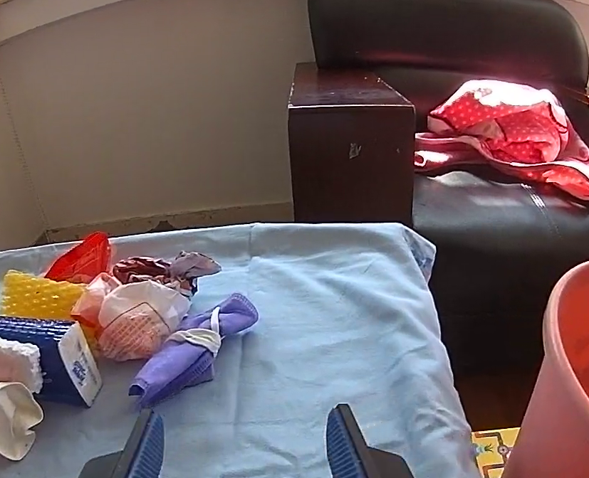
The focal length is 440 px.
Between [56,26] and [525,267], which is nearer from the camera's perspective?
[525,267]

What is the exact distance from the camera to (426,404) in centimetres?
20.9

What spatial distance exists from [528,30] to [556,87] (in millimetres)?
170

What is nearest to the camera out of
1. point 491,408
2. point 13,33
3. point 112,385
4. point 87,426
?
point 87,426

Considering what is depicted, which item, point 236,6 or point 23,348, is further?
point 236,6

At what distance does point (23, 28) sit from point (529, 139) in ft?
4.673

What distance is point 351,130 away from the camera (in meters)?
0.605

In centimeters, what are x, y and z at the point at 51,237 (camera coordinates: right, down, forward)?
(-89.0, -2.8, 145.2)

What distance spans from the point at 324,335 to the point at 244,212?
1.205 meters

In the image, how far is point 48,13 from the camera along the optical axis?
3.486ft

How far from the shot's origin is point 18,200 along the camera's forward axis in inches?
50.89

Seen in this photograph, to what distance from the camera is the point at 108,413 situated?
22.8 centimetres

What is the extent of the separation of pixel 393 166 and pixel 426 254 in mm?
271

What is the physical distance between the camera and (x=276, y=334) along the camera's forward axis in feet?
0.937

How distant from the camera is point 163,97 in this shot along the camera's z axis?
1259 mm

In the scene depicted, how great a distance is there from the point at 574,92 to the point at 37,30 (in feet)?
5.040

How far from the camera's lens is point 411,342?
25.3cm

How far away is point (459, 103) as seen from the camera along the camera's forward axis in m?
0.826

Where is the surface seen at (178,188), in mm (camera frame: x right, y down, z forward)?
(-381, -175, 1426)

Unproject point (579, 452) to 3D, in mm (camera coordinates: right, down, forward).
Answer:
(144, 96, 163)

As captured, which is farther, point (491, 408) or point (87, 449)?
point (491, 408)

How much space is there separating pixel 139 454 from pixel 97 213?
1.530m

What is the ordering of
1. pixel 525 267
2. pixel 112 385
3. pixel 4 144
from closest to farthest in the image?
pixel 112 385 < pixel 525 267 < pixel 4 144
